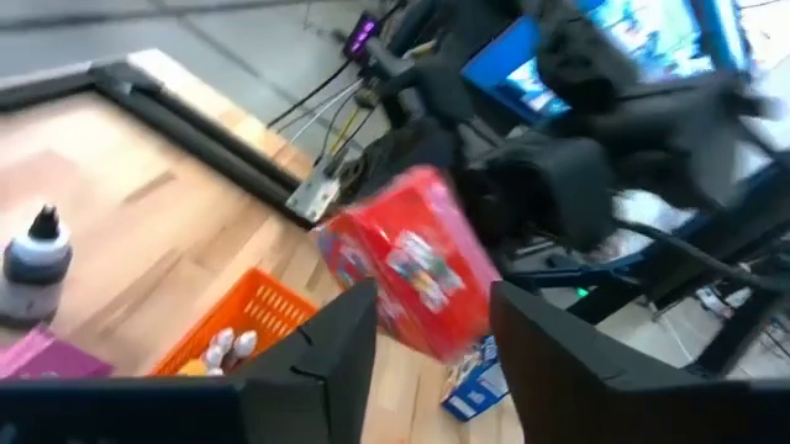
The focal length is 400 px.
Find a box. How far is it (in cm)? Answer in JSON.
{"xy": [399, 239], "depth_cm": 15.5}
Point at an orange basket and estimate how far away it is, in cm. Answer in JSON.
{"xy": [259, 307], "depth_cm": 40.9}
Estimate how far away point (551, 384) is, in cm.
7.2
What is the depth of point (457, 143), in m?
0.231
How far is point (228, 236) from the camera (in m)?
0.481
